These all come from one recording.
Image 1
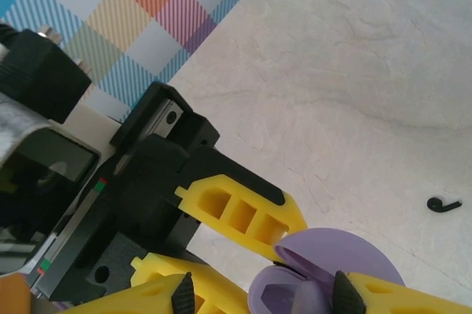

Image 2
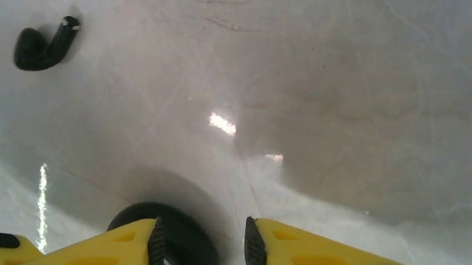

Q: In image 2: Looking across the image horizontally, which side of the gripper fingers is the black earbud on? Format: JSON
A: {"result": "left"}
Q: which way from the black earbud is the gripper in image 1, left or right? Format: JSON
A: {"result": "left"}
